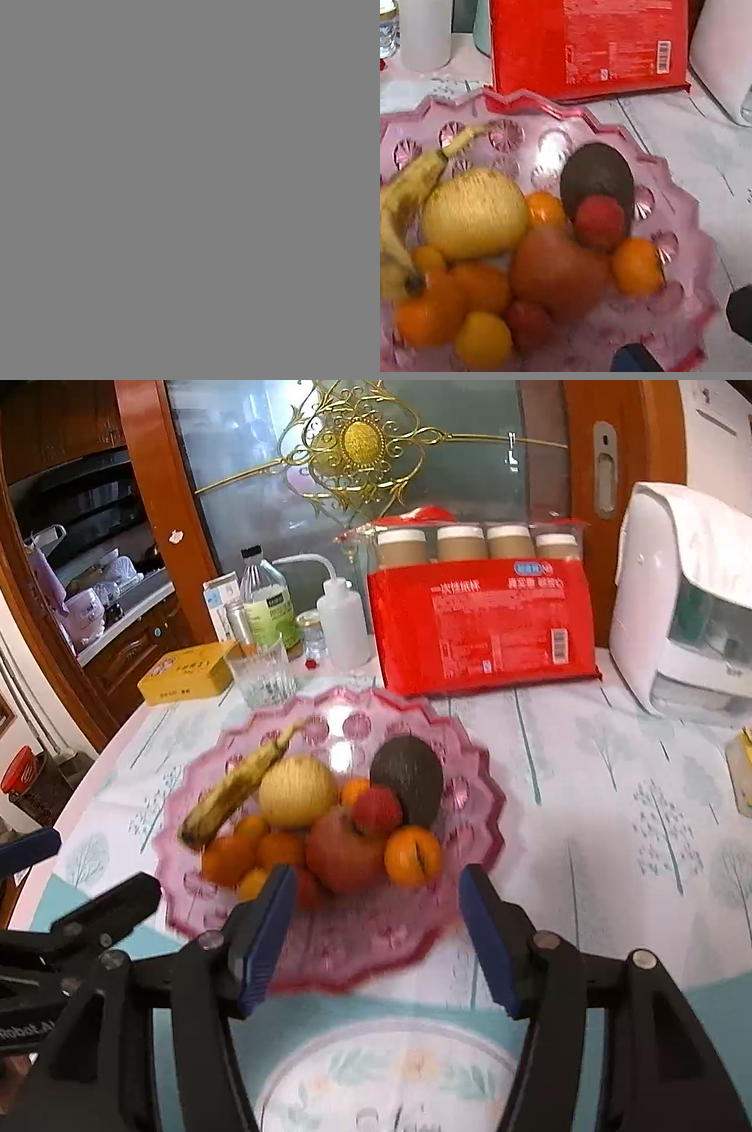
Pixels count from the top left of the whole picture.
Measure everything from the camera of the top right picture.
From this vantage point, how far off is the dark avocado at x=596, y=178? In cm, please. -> 29.5 cm
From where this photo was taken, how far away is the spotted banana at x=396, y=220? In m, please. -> 0.238 m
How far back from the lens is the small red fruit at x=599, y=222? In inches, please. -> 10.5 in
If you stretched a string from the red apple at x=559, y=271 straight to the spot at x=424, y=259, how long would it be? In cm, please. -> 8.6 cm
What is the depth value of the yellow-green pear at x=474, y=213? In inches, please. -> 10.1 in
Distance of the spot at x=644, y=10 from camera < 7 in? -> No
